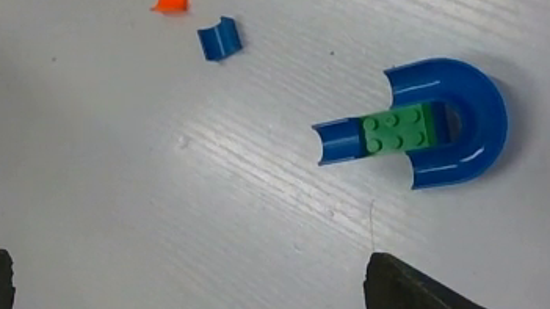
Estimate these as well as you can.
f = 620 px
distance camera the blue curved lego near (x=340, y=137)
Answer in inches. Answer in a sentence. Relative to the camera, the blue curved lego near (x=340, y=137) sits at a depth of 9.2 inches.
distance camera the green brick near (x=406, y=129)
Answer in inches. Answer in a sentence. Relative to the camera, the green brick near (x=406, y=129) sits at a depth of 8.7 inches.
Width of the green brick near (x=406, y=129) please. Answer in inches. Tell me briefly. In reality, the green brick near (x=406, y=129) is 0.6 inches wide.
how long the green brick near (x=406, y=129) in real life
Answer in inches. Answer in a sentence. The true length of the green brick near (x=406, y=129), not its pixel size, is 1.0 inches.
